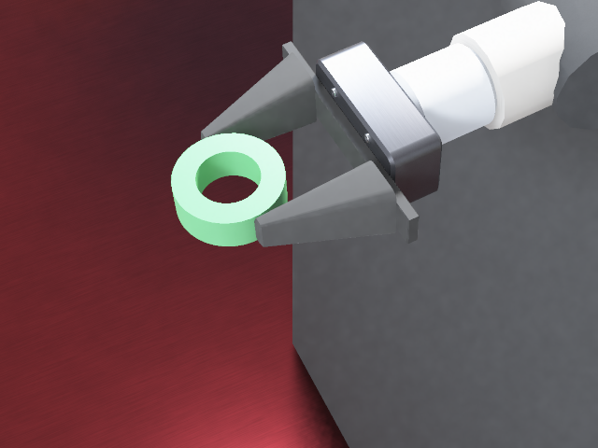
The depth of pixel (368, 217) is 595 mm.
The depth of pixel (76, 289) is 1893 mm.
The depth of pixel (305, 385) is 1799 mm.
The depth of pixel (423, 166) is 605 mm.
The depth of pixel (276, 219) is 587 mm.
